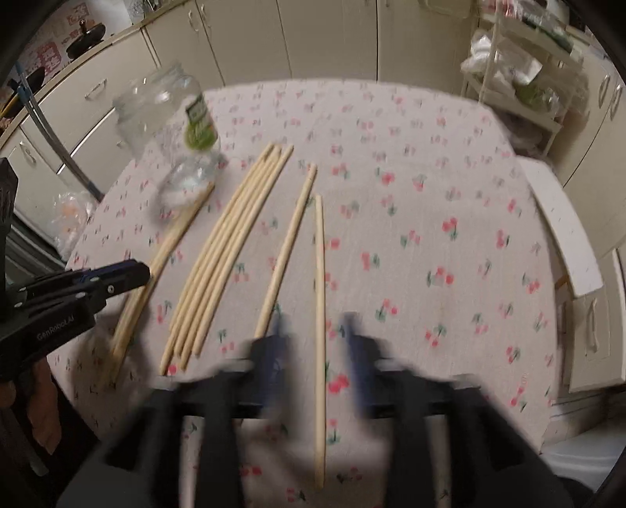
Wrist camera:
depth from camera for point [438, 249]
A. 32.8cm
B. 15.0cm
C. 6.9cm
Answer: B.
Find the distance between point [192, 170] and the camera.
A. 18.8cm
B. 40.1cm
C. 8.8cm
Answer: A.
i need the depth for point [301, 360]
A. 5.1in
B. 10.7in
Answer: A.
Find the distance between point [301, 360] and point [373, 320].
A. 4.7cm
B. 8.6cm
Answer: A.
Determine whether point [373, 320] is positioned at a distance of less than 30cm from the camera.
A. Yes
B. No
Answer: A.
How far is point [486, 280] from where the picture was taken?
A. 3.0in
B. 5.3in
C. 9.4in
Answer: B.
